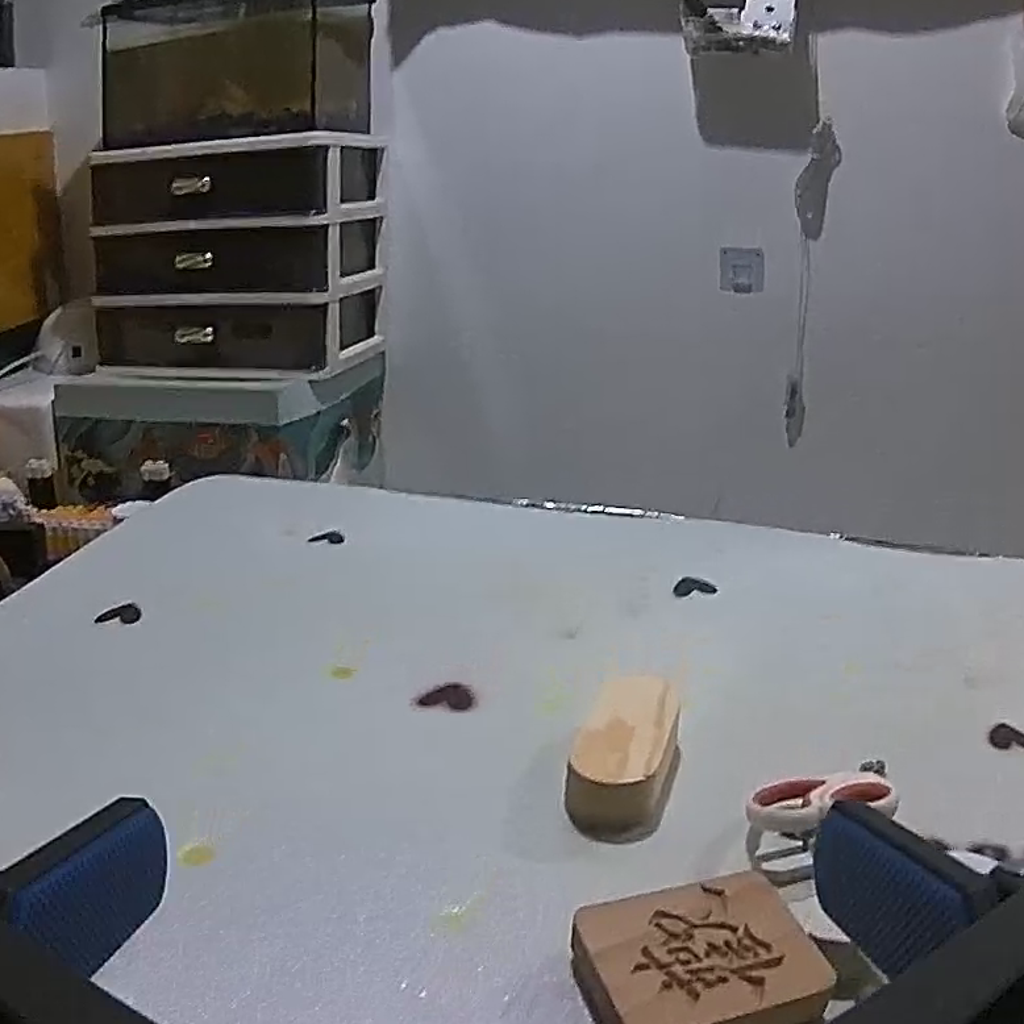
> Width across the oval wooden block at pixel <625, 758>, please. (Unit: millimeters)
My estimate is 47 mm.
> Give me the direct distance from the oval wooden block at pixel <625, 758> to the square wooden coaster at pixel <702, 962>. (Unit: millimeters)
Approximately 113 mm.
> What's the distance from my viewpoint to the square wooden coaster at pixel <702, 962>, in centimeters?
It's about 30.2 cm away.
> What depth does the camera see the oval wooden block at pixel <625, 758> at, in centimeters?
40.1 cm, roughly.
